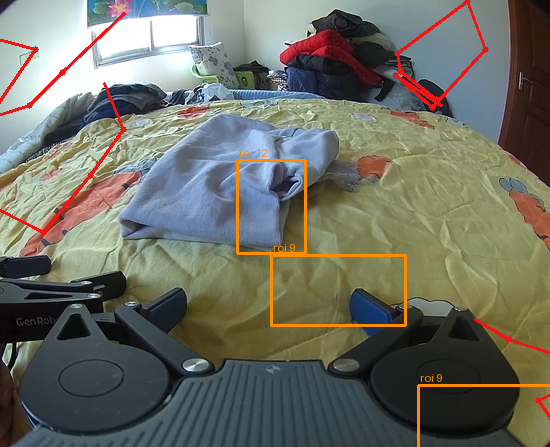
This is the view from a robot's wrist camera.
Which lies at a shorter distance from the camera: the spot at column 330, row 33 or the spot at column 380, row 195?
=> The spot at column 380, row 195
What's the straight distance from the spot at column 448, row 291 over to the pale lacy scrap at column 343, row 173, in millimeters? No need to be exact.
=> 157 millimeters
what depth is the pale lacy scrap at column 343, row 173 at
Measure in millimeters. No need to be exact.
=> 253 millimeters
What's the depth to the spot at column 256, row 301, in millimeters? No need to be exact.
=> 149 millimeters
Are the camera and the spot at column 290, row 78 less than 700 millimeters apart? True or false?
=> False
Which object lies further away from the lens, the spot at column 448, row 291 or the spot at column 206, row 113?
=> The spot at column 206, row 113
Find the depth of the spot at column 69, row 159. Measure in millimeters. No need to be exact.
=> 426 millimeters
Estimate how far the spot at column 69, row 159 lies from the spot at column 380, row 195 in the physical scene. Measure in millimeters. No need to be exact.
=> 602 millimeters
